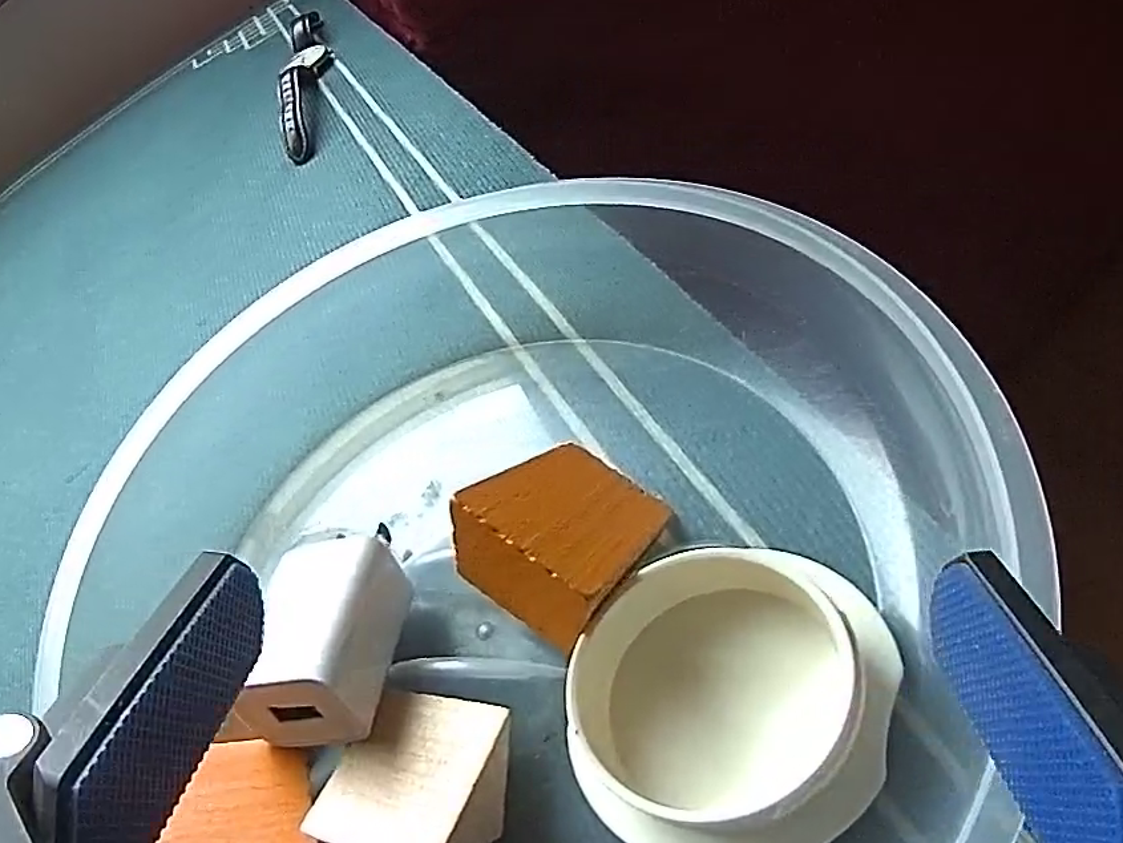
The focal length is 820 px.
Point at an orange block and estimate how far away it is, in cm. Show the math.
Position in the image: (558, 537)
Edges: (485, 478), (620, 584)
Size in the image = sqrt((620 - 485)^2 + (584 - 478)^2) = 172 px
Physical size: about 3.2 cm
Depth = focal length * physical size / size in the image = 820 * 3.2 / 172 = 15.3 cm
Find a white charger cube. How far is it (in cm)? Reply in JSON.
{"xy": [332, 644], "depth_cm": 14.0}
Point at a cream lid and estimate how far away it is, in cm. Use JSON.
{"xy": [731, 710], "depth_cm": 13.3}
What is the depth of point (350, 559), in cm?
16.1
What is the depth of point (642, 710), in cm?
13.6
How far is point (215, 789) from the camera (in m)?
0.133
